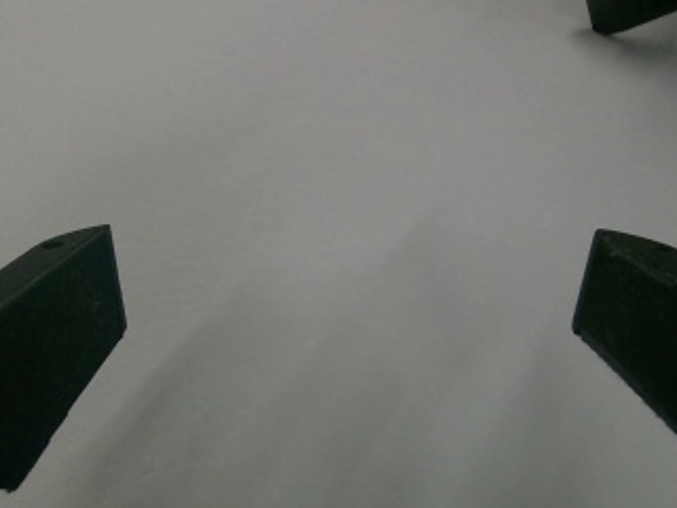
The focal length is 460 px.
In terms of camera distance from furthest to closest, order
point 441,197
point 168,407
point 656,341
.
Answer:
point 441,197 → point 168,407 → point 656,341

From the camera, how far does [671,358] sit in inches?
2.81

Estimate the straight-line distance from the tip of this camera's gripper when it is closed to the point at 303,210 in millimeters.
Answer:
49

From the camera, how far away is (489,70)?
0.195 m

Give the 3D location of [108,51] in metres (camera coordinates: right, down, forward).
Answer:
(-0.089, -0.079, 0.174)

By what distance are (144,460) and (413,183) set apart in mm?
120

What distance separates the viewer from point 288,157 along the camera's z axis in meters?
0.162

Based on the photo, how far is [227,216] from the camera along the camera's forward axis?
0.149 m

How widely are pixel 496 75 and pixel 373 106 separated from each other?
0.190ft

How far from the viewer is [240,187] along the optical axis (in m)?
0.154

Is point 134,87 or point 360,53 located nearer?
point 134,87

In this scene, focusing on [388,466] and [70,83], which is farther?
[70,83]

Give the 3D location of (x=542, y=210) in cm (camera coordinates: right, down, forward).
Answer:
(7.3, -1.6, 16.7)

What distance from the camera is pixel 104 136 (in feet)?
0.512

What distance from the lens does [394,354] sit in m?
0.137

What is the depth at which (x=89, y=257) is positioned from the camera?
8.0cm

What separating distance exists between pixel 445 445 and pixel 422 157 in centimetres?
9.8

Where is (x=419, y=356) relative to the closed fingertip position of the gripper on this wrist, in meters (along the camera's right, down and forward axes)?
(0.024, 0.035, 0.030)

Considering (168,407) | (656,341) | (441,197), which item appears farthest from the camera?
(441,197)

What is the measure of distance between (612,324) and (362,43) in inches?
6.04

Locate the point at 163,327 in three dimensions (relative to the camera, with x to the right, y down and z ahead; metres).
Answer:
(-0.050, 0.021, 0.130)

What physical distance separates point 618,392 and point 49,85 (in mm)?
217

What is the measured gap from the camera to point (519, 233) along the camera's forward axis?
0.528ft

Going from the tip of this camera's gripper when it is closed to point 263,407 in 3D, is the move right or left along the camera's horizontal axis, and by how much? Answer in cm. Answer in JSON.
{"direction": "left", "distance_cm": 2.1}

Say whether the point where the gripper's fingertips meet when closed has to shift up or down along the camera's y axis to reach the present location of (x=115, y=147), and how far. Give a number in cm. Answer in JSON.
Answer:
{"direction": "up", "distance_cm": 3.2}

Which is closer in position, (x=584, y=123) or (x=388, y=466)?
(x=388, y=466)

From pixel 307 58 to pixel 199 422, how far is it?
14.2 cm
